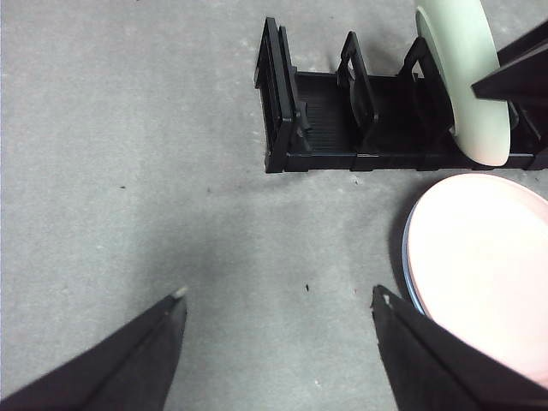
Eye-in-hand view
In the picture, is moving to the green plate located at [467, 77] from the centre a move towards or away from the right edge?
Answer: Towards.
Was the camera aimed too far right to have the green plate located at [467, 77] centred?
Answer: No.
